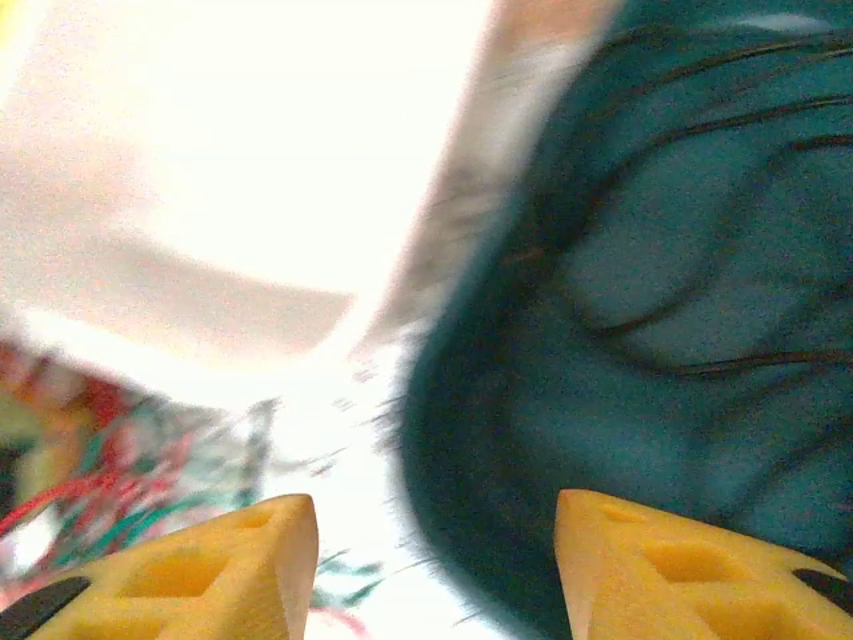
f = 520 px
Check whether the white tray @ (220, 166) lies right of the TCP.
No.

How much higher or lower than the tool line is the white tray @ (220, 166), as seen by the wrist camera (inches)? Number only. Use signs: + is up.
1.4

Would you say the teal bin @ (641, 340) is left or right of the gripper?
right

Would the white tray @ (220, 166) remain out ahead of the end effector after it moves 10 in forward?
No.

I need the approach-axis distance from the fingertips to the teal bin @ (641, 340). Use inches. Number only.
3.8

